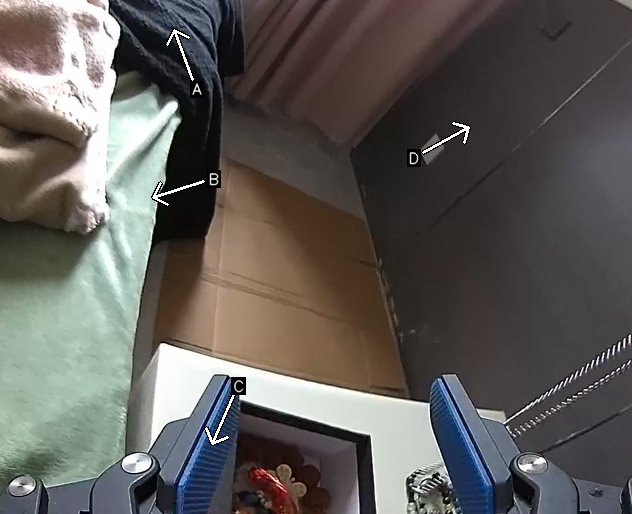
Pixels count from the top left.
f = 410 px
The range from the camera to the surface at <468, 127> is 48 inches.
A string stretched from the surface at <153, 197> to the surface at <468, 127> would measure 44 inches.
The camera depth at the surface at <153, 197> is 15 inches.
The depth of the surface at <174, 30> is 19 inches.
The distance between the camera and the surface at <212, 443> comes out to 4 inches.
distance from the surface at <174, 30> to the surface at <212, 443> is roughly 22 inches
